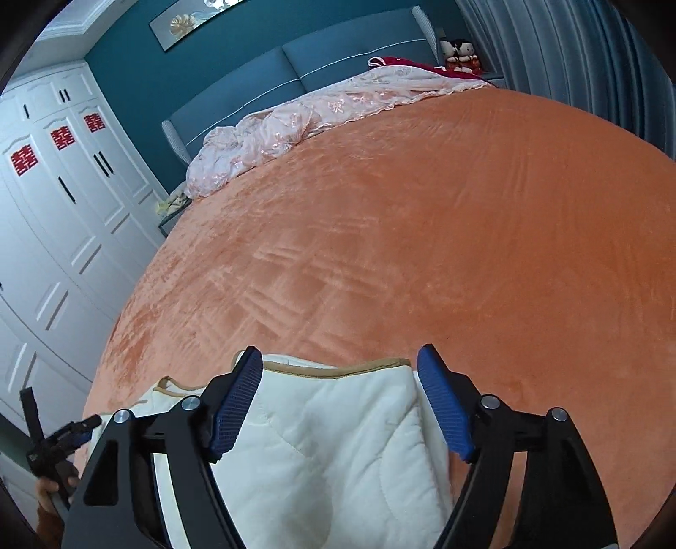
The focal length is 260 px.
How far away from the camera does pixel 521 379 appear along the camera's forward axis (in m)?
0.162

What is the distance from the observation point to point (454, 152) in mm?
464

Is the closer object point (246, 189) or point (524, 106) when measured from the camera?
point (524, 106)

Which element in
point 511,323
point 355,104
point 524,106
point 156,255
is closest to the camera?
point 511,323

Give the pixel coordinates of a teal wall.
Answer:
(126, 71)

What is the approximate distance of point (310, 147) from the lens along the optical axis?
3.089 feet

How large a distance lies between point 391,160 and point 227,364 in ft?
1.706

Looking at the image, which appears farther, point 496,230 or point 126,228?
point 126,228

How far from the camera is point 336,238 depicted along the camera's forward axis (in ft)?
1.316

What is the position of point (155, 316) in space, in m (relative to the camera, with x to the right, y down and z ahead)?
(-0.442, 0.078, 0.515)

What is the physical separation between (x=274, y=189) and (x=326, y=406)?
2.228ft

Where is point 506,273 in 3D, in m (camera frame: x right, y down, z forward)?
(0.172, -0.010, 0.233)

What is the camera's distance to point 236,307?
0.390 meters

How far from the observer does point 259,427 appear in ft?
0.657

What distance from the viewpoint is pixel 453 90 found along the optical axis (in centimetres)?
88.8

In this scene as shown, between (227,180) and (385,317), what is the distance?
122.0 cm

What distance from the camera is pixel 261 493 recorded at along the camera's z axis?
15.5cm

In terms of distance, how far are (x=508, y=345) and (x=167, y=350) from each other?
51.3 cm
